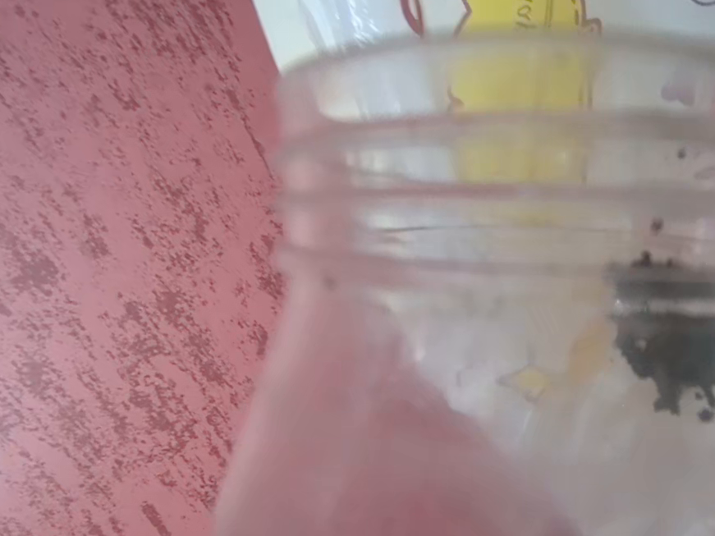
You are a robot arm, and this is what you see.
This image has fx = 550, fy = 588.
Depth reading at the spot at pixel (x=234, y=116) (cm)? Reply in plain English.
The distance from the camera to the spot at pixel (x=234, y=116) comes out to 45.4 cm.
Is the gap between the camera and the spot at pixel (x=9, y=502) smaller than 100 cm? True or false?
true
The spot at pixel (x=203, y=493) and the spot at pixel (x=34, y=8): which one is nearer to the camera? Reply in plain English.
Looking at the spot at pixel (x=203, y=493) and the spot at pixel (x=34, y=8), the camera sits closer to the spot at pixel (x=34, y=8).
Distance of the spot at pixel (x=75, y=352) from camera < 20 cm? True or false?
false
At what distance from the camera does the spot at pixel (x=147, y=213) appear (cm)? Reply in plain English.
Looking through the camera, the spot at pixel (x=147, y=213) is about 44.1 cm away.
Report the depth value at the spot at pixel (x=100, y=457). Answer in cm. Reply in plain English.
The photo places the spot at pixel (x=100, y=457) at a depth of 44.7 cm.
